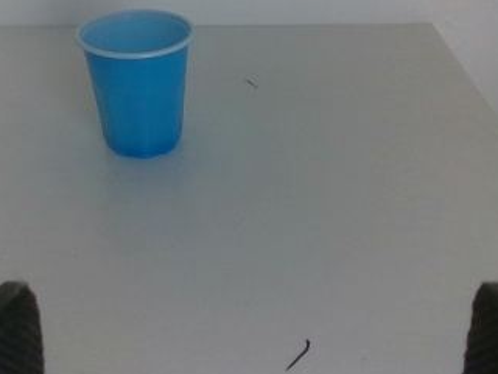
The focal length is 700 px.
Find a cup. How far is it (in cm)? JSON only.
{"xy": [136, 127], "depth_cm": 43.8}
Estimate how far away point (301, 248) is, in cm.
38.6
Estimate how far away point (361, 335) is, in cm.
33.4
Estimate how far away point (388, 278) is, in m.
0.368
